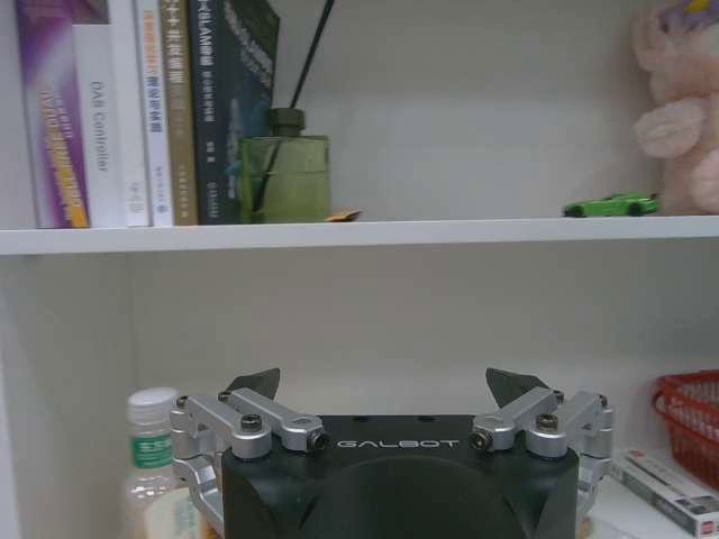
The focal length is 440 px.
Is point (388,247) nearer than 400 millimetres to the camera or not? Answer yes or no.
no
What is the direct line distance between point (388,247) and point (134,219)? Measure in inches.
approx 12.5 inches
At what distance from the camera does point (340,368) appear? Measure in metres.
0.605 metres, roughly.
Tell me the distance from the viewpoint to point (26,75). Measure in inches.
14.3 inches from the camera.
